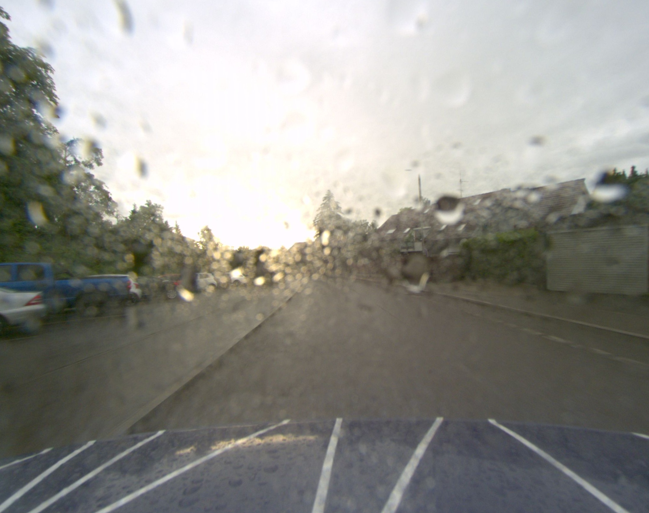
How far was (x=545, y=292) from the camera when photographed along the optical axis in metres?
10.9

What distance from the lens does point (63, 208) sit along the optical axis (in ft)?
97.1

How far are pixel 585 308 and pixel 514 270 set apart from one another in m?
7.86

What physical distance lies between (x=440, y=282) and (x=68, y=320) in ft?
65.0

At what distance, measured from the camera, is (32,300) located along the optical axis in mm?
8048

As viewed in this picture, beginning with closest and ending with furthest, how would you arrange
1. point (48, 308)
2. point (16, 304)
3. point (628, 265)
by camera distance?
point (16, 304), point (628, 265), point (48, 308)

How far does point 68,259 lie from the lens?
22.5 meters

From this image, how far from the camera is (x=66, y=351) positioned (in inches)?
259

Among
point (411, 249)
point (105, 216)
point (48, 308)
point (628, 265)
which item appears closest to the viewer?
point (628, 265)

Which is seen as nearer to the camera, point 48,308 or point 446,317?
point 446,317

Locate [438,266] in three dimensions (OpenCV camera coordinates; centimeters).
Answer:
(832, 77, 2099)

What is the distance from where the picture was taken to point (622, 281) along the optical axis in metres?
9.06

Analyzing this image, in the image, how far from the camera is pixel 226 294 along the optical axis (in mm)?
20822

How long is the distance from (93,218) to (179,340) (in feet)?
106

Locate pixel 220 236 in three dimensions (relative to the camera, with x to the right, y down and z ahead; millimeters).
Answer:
(-11592, -2156, 34152)

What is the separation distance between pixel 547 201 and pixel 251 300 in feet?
80.8

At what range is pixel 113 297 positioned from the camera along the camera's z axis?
11.2m

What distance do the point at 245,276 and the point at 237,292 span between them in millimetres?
9702

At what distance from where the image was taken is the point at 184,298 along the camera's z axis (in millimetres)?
19917

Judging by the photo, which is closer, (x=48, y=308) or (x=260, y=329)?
(x=260, y=329)

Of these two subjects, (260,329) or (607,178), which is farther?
(607,178)

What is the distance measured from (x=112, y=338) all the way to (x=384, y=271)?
27.7 meters

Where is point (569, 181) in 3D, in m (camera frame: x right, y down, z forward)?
(20.69, -6.24, 24.11)
